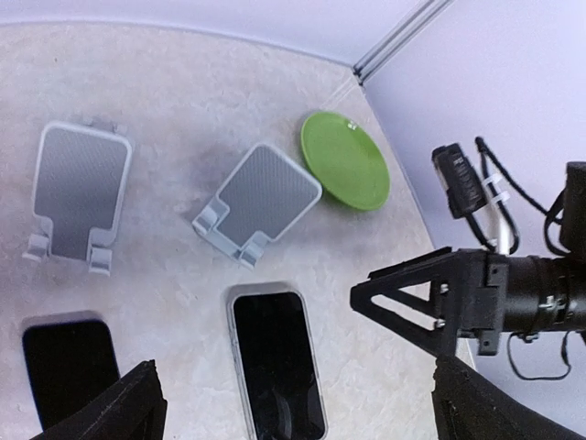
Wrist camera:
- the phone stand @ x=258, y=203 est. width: 6.5cm.
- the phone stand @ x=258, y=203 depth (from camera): 26.0cm.
